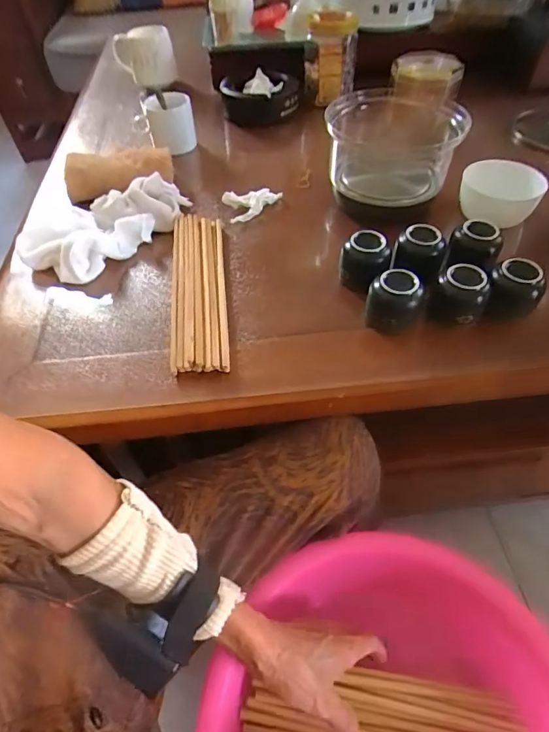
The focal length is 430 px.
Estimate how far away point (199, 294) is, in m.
0.464
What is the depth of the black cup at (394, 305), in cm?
42.3
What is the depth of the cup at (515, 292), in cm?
42.9
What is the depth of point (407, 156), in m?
0.506
